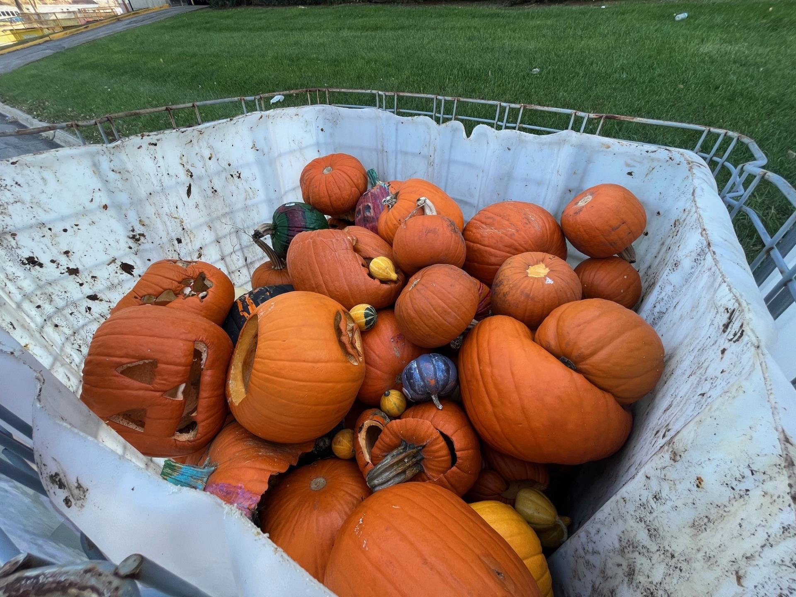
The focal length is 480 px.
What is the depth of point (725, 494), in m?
0.513
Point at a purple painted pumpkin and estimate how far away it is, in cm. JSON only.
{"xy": [371, 204], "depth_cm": 121.3}
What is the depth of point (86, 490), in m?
0.496
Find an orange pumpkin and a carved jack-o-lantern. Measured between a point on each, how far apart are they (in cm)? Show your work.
Orange pumpkin: at (535, 398), depth ≈ 77.0 cm
Carved jack-o-lantern: at (158, 379), depth ≈ 83.8 cm
Difference in the image plane ≈ 64.2 cm
Depth difference = 83.8 - 77.0 = 6.8 cm
Total distance = √(difference in the image plane² + depth difference²) = √(64.2² + 6.8²) = 64.6 cm
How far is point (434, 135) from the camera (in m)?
1.253
